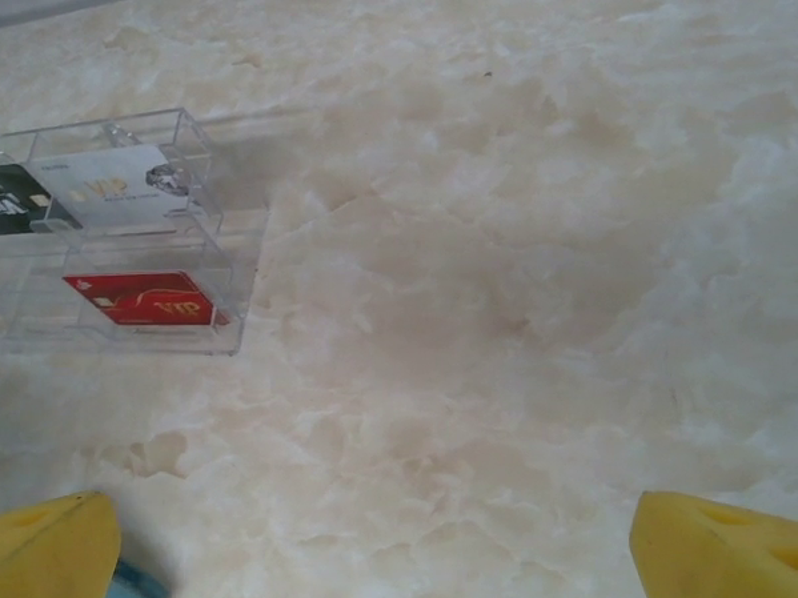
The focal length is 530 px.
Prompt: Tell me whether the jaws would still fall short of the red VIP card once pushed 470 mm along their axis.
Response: no

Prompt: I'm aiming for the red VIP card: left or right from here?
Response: left

